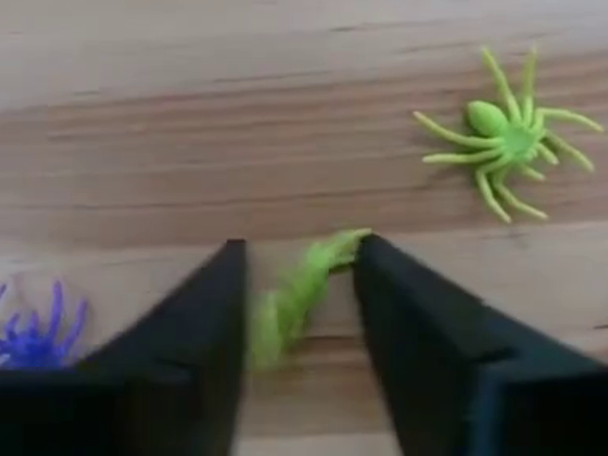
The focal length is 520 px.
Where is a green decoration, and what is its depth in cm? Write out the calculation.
Pixel: (286, 305)
Edges: (250, 362), (338, 233)
Span in pixels = √((338 - 250)² + (362 - 233)²) = 156 px
Physical span ≈ 3.4 cm
Distance from the camera = focal length × physical span / span in pixels = 520 × 3.4 / 156 = 11.3 cm
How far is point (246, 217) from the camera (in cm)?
10.9
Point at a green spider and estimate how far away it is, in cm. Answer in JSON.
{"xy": [509, 145], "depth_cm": 10.5}
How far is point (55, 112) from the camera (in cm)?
11.0
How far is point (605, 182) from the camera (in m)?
0.106
